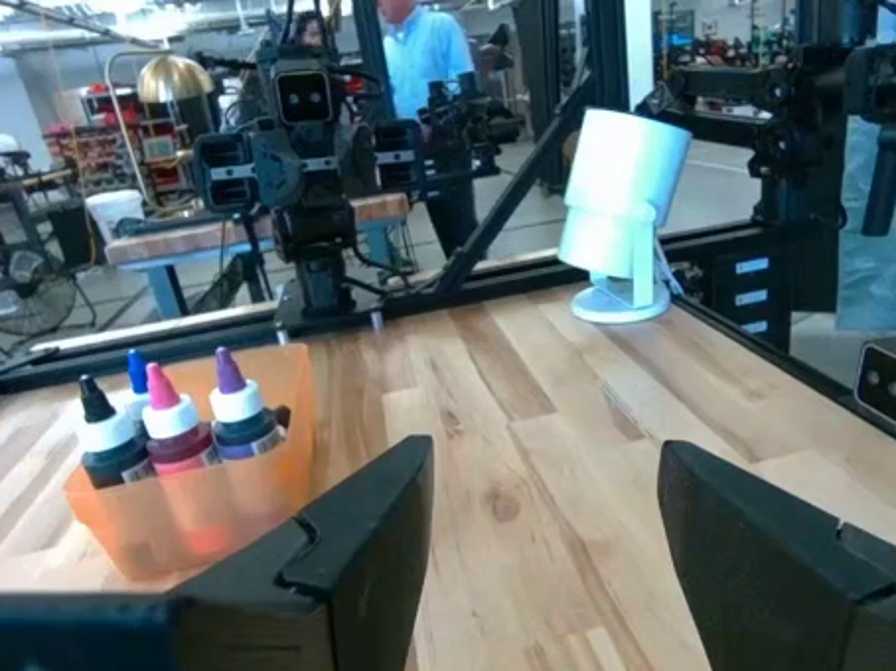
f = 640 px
What is the distance between the camera and the bottle at column 115, row 464?
Options: 35cm | 19cm

35cm

how long is the bottle at column 115, row 464 actually, not in the image
Options: 6cm | 3cm

6cm

What is the true 3D distance from the white cap at column 233, row 405 to the orange tray at column 168, row 521?
Options: 3cm | 4cm | 8cm

8cm

